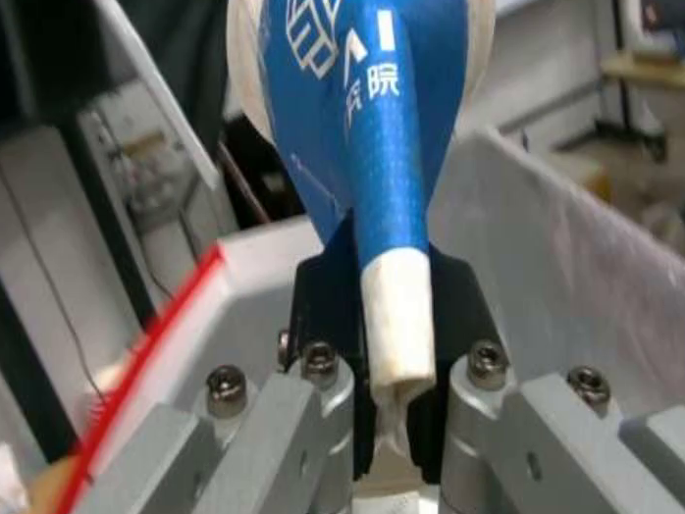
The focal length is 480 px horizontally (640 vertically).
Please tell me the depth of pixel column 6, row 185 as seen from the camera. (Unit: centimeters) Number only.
72.0
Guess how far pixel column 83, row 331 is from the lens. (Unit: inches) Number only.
31.9
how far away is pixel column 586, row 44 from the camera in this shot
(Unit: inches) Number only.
87.8
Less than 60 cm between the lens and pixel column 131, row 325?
no
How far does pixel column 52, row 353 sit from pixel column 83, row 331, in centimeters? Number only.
6.4
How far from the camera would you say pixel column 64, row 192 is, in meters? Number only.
0.815
